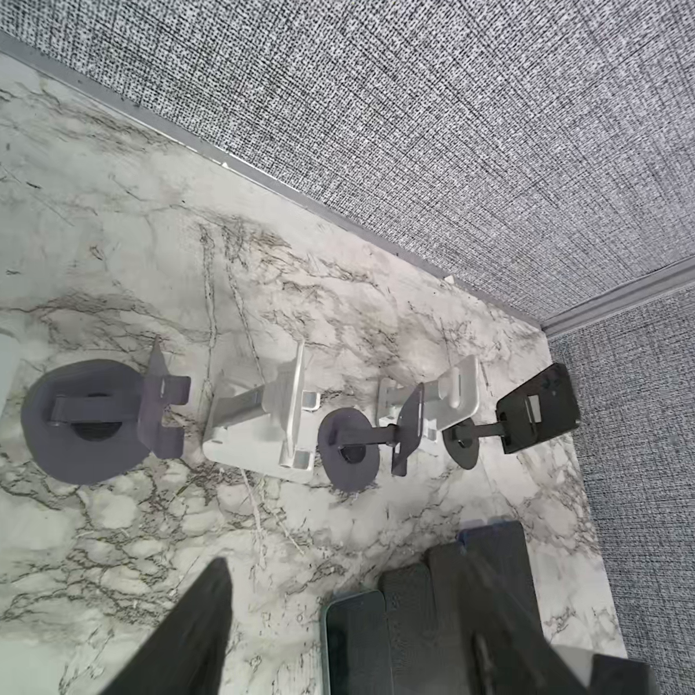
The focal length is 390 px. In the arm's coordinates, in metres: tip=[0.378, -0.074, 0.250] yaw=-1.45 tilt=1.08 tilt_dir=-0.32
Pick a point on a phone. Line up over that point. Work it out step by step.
Phone: pixel (538, 409)
Where the gripper would land: (115, 571)
Error right in the image: about 0.395 m
Error up in the image: about 0.156 m
Image right, in the arm's axes = (cos(yaw), sin(yaw)) = (cos(-1.45), sin(-1.45)) = (0.121, -0.993)
Image up, in the arm's axes = (-sin(yaw), cos(yaw)) = (0.993, 0.121)
Move = error right * image right + error up * image up = 0.395 * (0.121, -0.993) + 0.156 * (0.993, 0.121) = (0.203, -0.373) m
Target = tip + move = (0.378, -0.074) + (0.203, -0.373) = (0.581, -0.447) m
Length of the move = sqrt(0.203^2 + (-0.373)^2) = 0.425 m
Lined up already (within 0.02 m)? 0.425 >= 0.02, so no
